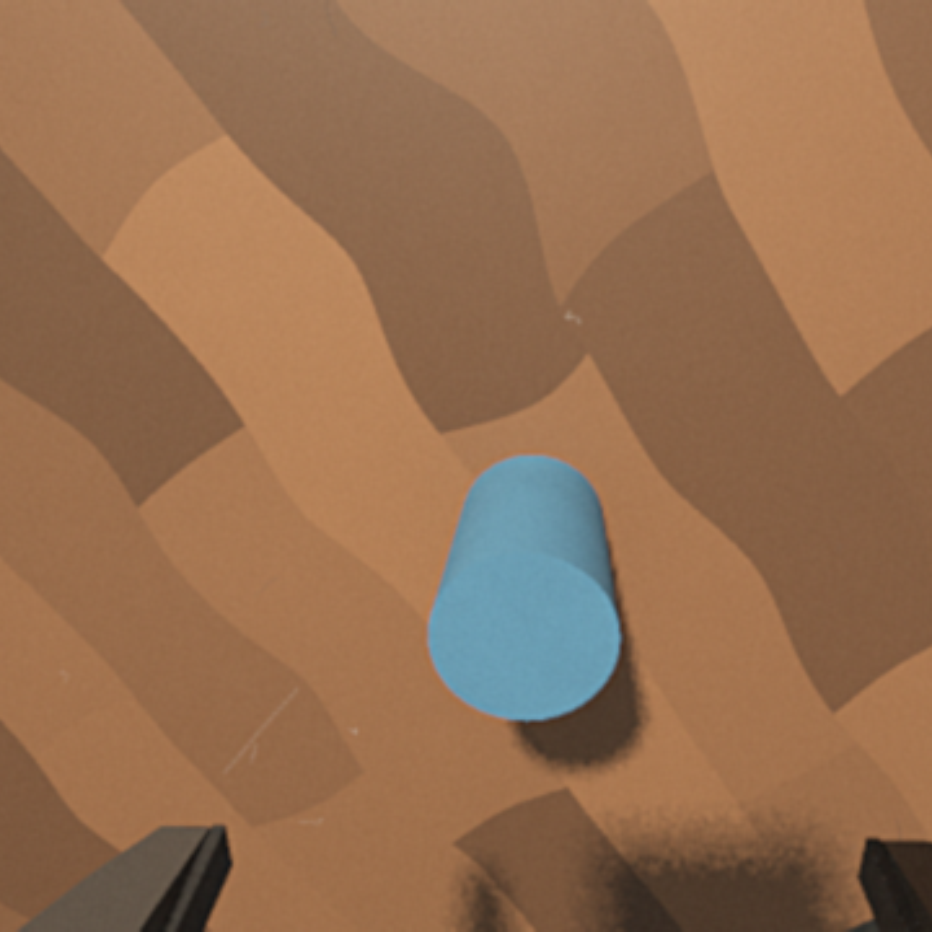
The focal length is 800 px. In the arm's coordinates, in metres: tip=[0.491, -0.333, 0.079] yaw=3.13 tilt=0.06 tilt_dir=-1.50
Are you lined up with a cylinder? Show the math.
Cylinder: pixel (526, 594)
Where the gripper would land: (548, 626)
Error right in the picture ≈ -0.004 m
Error up in the picture ≈ 0.007 m
Picture right, in the arm's axes = (cos(yaw), sin(yaw)) = (cos(3.13), sin(3.13)) = (-1.000, 0.012)
Picture up, in the arm's axes = (-sin(yaw), cos(yaw)) = (-0.012, -1.000)
Move = error right × picture right + error up × picture up = -0.004 × (-1.000, 0.012) + 0.007 × (-0.012, -1.000) = (0.004, -0.007) m
Goal = tip + move = (0.491, -0.333) + (0.004, -0.007) = (0.495, -0.340) m
Distance to move = √(0.004² + (-0.007)²) = 0.008 m
Lined up (within 0.02 m)? 0.008 < 0.02, so yes
